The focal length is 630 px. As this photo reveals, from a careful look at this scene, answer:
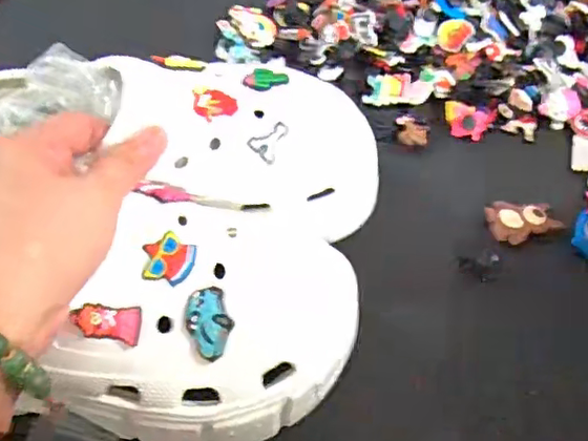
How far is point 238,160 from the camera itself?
33.6cm

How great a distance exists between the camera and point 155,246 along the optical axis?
11.97 inches

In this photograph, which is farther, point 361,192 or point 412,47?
point 412,47

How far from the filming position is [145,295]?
296 mm

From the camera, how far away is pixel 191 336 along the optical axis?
295mm

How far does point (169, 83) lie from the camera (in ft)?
1.096

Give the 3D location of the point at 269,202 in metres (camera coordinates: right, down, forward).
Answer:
(-0.014, -0.010, 0.349)

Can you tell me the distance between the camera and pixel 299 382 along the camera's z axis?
0.301 metres

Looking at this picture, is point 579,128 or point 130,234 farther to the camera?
point 579,128

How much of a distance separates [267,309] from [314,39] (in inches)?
10.44

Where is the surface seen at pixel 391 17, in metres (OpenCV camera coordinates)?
(0.074, -0.155, 0.480)

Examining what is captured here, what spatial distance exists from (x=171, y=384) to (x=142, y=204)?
8.9 centimetres

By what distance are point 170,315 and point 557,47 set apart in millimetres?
345

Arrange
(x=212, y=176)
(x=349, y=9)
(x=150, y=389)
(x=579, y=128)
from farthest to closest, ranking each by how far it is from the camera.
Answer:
(x=349, y=9) → (x=579, y=128) → (x=212, y=176) → (x=150, y=389)

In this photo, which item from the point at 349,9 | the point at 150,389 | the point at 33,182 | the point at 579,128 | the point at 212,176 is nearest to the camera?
the point at 33,182

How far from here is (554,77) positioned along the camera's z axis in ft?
1.450

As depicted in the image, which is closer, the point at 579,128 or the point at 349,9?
the point at 579,128

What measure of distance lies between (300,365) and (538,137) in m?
0.253

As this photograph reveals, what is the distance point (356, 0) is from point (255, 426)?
34.8 cm

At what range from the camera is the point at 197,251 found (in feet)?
1.002

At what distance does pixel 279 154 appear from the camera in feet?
1.099

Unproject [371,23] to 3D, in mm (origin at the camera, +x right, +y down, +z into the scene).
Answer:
(59, -150, 479)

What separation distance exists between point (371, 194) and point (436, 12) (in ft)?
0.626
